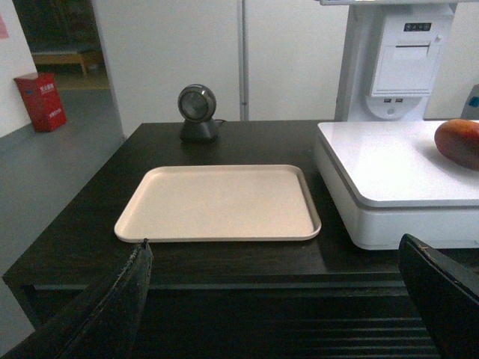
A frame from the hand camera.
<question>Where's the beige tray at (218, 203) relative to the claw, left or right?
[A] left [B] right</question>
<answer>[A]</answer>
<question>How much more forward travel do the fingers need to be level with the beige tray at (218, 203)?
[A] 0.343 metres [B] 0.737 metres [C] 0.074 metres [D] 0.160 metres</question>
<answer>[A]</answer>
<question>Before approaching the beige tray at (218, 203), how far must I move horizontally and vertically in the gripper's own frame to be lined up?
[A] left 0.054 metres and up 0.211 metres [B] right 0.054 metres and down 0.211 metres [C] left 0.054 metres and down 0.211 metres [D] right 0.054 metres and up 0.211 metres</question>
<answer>[C]</answer>
